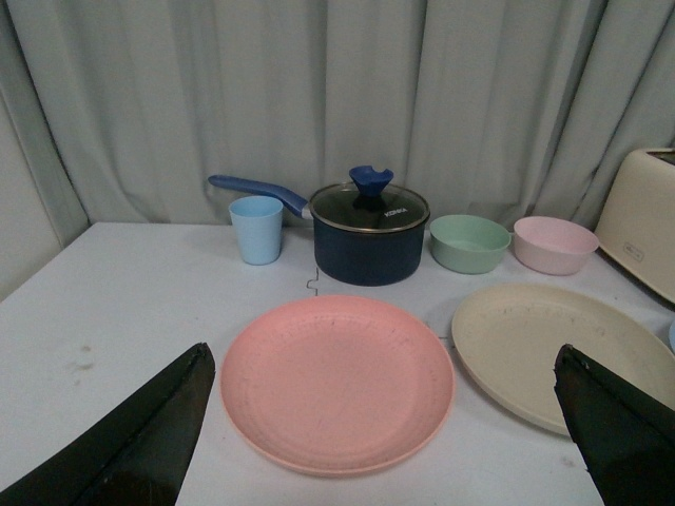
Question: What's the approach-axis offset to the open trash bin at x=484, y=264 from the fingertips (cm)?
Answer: I don't see the open trash bin anywhere in the frame.

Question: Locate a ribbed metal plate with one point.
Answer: I don't see any ribbed metal plate in this image.

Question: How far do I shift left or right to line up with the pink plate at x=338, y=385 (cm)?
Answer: That's 0.7cm to the left.

